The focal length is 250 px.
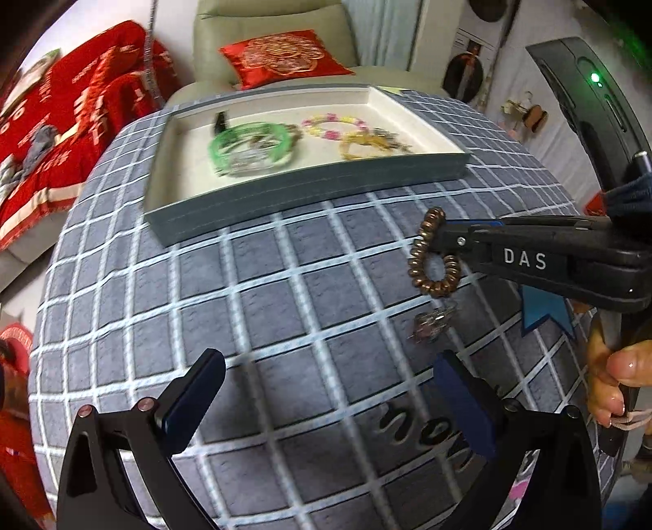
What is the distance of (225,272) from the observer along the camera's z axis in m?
0.15

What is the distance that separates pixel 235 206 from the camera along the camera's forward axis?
0.506 feet

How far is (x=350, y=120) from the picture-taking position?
0.26m

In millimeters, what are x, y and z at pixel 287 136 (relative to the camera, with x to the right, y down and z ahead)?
(-37, -129, 199)

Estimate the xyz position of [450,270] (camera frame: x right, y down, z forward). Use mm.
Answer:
(78, -5, 147)

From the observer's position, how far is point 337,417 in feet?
0.36

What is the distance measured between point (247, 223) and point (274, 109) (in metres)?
0.22

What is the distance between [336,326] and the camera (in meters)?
0.14

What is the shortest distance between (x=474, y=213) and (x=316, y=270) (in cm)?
15.8

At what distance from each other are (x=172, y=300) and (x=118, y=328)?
4.7 cm

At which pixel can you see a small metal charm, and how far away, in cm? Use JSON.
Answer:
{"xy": [432, 326], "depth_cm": 13.9}

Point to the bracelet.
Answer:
(432, 261)

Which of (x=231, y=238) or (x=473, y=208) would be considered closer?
(x=231, y=238)

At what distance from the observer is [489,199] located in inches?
8.54

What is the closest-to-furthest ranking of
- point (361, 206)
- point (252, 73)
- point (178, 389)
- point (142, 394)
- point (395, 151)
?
point (178, 389) → point (142, 394) → point (361, 206) → point (395, 151) → point (252, 73)

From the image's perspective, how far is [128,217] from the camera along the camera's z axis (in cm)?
16.8

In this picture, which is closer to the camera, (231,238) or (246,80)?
(231,238)

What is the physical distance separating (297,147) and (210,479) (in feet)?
0.87

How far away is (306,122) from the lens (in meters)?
0.24
